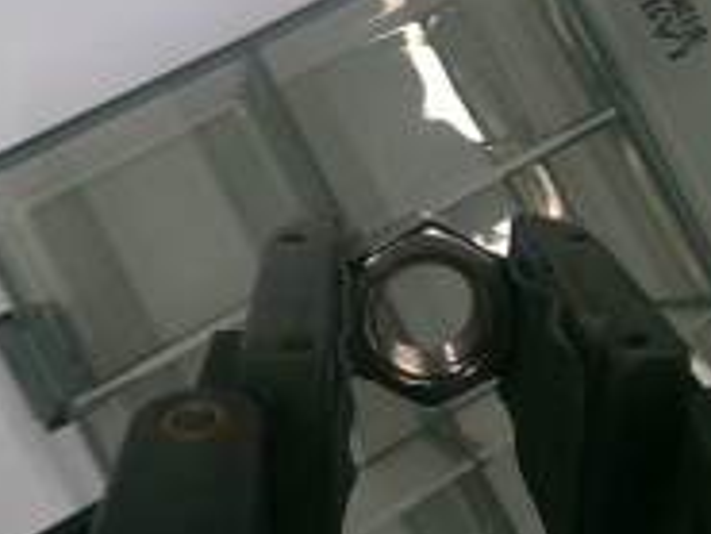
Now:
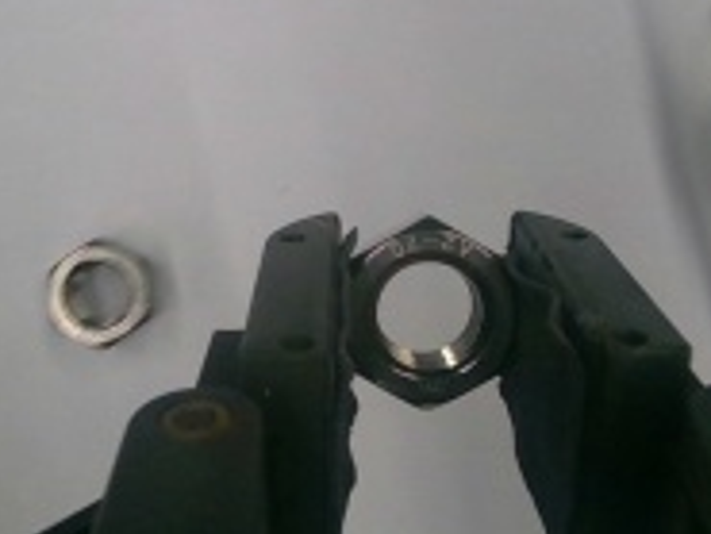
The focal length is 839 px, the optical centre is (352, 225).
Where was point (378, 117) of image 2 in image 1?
out of view
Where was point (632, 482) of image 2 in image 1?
on the gripper
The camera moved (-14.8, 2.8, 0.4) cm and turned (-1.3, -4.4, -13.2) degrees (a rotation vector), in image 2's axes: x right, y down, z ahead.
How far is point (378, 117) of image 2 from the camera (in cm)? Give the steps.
In image 1: out of view, so can't triangulate
Depth ≈ 19.4 cm
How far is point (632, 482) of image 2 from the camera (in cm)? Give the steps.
In image 1: it moves with the camera, so can't triangulate
Depth ≈ 7.5 cm
